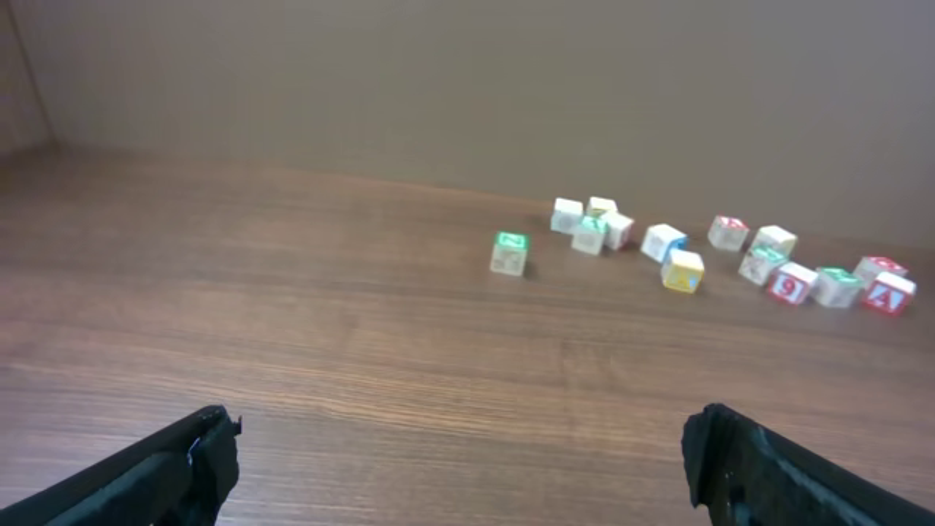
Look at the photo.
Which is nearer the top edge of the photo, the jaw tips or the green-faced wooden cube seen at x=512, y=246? the green-faced wooden cube seen at x=512, y=246
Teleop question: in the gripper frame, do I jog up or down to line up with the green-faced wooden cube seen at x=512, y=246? down
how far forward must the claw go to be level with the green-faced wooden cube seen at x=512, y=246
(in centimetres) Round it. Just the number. 34
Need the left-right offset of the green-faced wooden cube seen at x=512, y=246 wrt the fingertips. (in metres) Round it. right by 0.04
